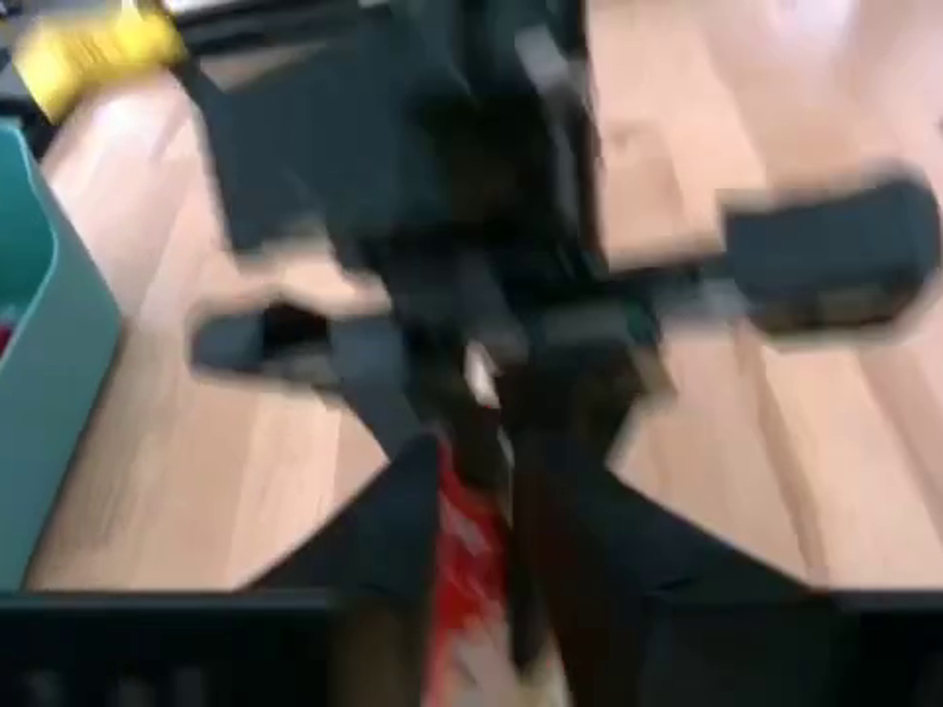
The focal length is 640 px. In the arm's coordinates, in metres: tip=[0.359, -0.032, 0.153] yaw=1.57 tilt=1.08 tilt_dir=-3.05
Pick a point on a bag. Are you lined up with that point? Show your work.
Bag: at (468, 560)
Spot straight below the gripper: (514, 598)
Error right in the picture ~ -0.009 m
Error up in the picture ~ 0.005 m
Picture right, in the arm's axes = (cos(yaw), sin(yaw)) = (cos(1.57), sin(1.57)) = (0.001, 1.000)
Picture up, in the arm's axes = (-sin(yaw), cos(yaw)) = (-1.000, 0.001)
Move = error right * picture right + error up * picture up = -0.009 * (0.001, 1.000) + 0.005 * (-1.000, 0.001) = (-0.005, -0.009) m
Target = tip + move = (0.359, -0.032) + (-0.005, -0.009) = (0.354, -0.041) m
Distance to move = sqrt((-0.005)**2 + (-0.009)**2) = 0.010 m
Lined up (within 0.02 m)? 0.010 < 0.02, so yes
